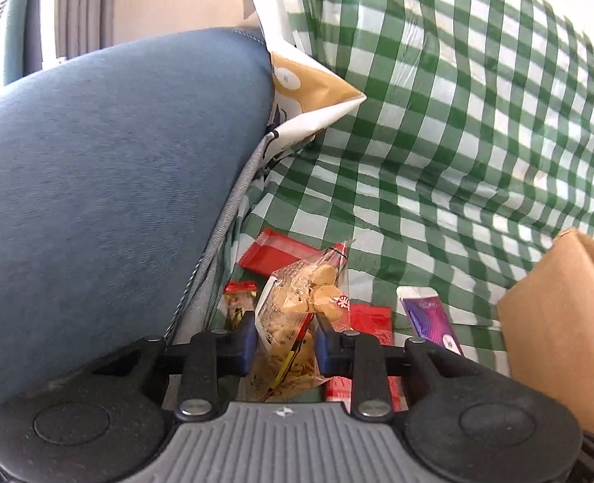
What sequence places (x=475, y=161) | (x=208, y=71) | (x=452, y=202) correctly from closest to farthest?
(x=208, y=71) → (x=475, y=161) → (x=452, y=202)

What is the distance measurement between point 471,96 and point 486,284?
0.255 m

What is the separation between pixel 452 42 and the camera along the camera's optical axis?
1.039ft

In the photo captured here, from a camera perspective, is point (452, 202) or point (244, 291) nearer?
point (244, 291)

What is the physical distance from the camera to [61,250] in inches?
3.07

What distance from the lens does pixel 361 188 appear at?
39.5cm

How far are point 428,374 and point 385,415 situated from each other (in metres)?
0.023

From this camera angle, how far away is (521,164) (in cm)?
37.8

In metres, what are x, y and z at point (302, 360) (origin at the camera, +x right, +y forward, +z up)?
(0.003, 0.123, -0.051)

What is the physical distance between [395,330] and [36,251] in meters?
0.254

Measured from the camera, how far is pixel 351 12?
0.965ft

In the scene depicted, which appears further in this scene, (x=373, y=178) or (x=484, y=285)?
(x=373, y=178)

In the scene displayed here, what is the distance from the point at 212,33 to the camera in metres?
0.291

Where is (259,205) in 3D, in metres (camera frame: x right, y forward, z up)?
(-0.037, 0.300, 0.036)

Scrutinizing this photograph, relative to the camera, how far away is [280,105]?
334 millimetres

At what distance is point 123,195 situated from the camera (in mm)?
109

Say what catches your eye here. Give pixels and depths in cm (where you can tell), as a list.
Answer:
- green-checked cloth (437,157): 38.5 cm
- purple sachet (427,320)
- flat red packet (274,253): 26.8 cm
- cardboard box (560,332)
- small red-topped packet (238,300): 22.5 cm
- blue cushion (103,185): 10.1 cm

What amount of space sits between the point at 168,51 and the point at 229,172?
117mm
